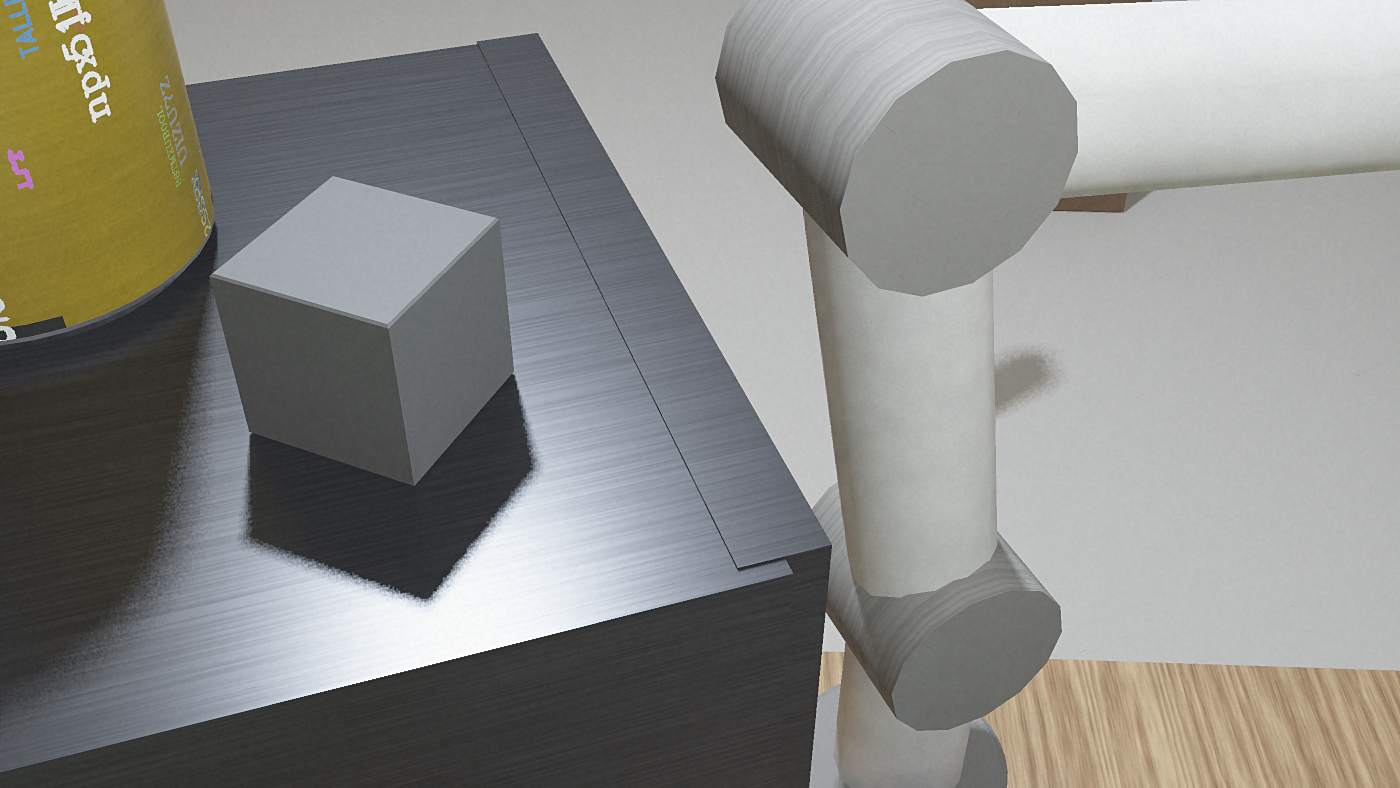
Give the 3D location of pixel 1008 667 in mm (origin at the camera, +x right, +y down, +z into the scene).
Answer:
(137, 122, 635)

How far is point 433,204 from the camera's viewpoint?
0.246 metres

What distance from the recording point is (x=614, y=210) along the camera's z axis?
307 mm

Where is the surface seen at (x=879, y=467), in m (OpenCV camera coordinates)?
(0.070, 0.029, 0.557)

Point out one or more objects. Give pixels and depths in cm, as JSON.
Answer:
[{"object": "cube", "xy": [368, 326], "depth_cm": 22.1}]

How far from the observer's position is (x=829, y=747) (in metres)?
0.739

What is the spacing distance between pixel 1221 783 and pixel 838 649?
36.35 inches

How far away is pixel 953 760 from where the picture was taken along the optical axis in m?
0.696

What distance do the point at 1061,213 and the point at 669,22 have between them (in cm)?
99.7

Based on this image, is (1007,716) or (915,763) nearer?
(915,763)

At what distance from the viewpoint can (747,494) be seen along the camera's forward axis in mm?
239

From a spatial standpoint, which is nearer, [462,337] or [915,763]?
[462,337]

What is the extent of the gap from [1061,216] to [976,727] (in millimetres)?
1788

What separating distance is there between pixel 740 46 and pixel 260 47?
2622 mm

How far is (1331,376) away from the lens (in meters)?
2.080

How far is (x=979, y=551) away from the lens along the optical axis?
1.971 ft

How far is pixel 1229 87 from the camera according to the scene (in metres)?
0.480

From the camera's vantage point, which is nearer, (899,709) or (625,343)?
(625,343)
